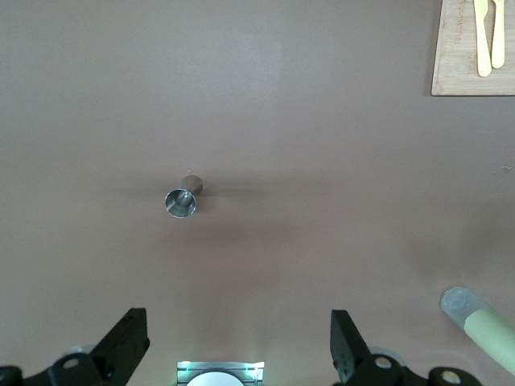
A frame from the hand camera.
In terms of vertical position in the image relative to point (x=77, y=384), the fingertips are further up.
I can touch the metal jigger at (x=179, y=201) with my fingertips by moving 12.1 cm to the left, 2.4 cm up and 34.4 cm forward.
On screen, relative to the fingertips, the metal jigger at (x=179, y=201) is higher.
